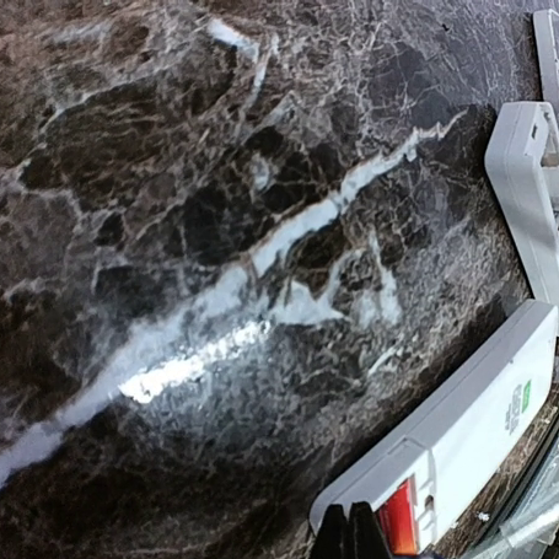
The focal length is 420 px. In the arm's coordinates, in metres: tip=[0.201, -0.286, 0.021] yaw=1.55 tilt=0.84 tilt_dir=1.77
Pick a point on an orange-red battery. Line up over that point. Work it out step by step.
Orange-red battery: pixel (394, 515)
Going straight down, the gripper lands at: (313, 497)
Gap right in the image ≈ 0.018 m
Gap up in the image ≈ -0.013 m
Image right, in the arm's axes = (cos(yaw), sin(yaw)) = (cos(1.55), sin(1.55)) = (0.021, 1.000)
Image up, in the arm's axes = (-sin(yaw), cos(yaw)) = (-1.000, 0.021)
Move = gap right × image right + gap up × image up = 0.018 × (0.021, 1.000) + (-0.013) × (-1.000, 0.021) = (0.013, 0.018) m
Target = tip + move = (0.201, -0.286) + (0.013, 0.018) = (0.214, -0.268) m
Distance to move = √(0.013² + 0.018²) = 0.022 m
Already lined up (within 0.02 m)? 0.022 ≥ 0.02, so no
